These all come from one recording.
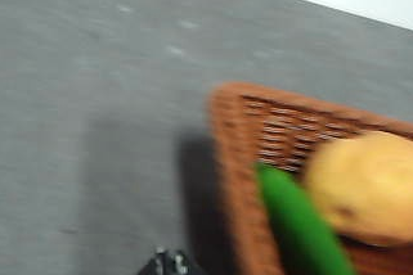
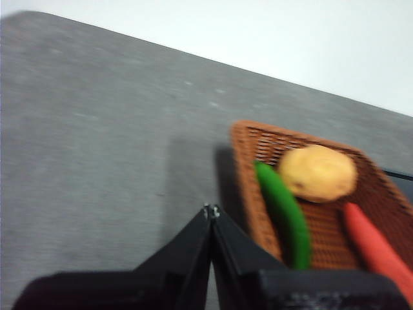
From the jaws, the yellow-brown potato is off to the right as seen in the photo.
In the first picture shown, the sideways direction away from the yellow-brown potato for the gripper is left.
